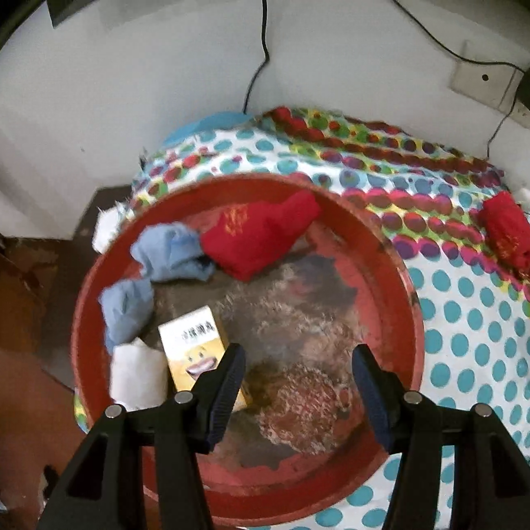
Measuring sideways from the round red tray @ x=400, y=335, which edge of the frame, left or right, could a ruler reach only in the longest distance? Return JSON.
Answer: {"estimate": "left"}
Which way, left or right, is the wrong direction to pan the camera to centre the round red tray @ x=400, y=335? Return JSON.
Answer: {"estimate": "left"}
